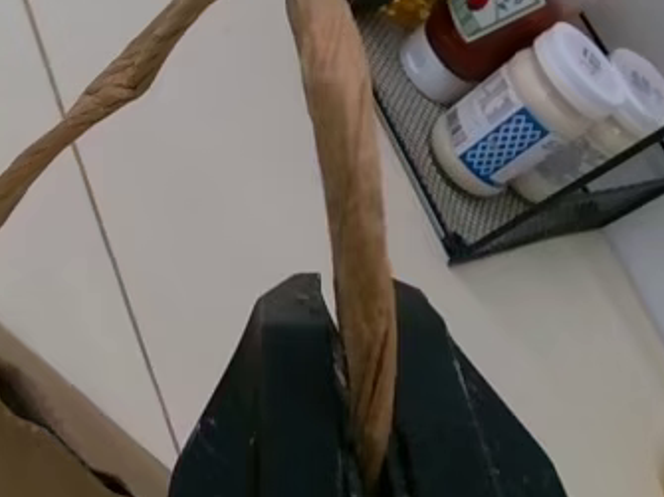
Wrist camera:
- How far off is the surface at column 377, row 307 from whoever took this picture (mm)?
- 69 mm
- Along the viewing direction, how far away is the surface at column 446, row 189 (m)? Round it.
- 0.46 m
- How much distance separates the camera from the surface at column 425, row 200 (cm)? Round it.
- 44 cm
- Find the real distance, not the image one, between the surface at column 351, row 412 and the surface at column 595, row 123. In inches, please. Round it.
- 16 in
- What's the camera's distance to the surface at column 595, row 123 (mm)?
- 428 mm
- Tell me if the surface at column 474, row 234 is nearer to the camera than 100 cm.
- Yes
